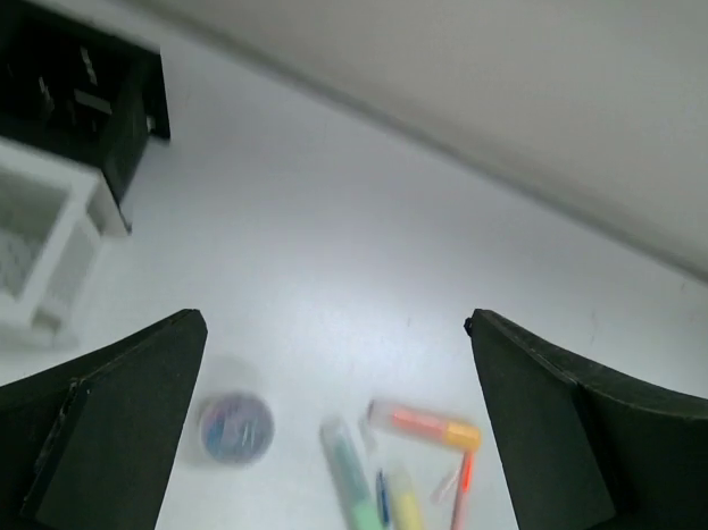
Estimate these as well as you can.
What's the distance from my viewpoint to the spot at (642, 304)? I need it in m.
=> 0.585 m
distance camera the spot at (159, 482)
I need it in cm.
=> 11.6 cm
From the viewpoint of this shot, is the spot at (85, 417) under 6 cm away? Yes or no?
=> no
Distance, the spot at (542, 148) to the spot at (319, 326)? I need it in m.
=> 0.331 m
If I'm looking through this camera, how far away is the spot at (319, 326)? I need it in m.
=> 0.443 m
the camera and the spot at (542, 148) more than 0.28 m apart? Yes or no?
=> yes
